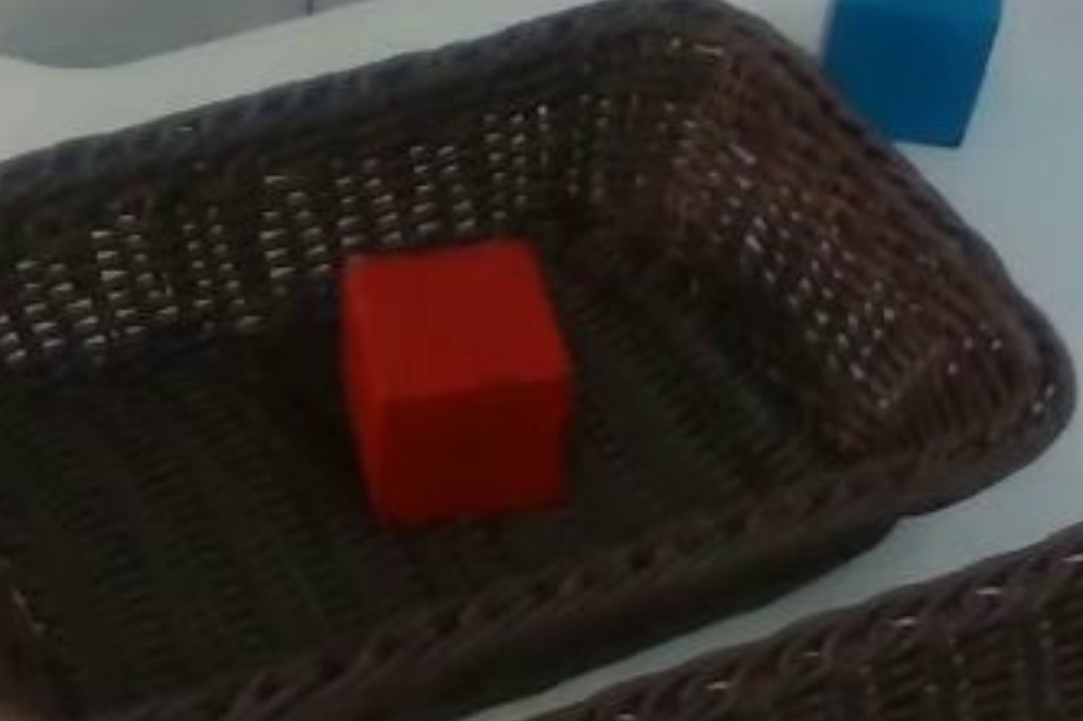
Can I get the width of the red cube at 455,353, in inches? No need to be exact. Around 2 in across.
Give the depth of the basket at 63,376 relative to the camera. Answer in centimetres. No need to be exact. I'd say 55 cm.
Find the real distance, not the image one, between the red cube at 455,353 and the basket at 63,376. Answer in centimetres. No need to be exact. It's about 12 cm.
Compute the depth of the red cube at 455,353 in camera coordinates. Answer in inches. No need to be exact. Estimated at 19 in.
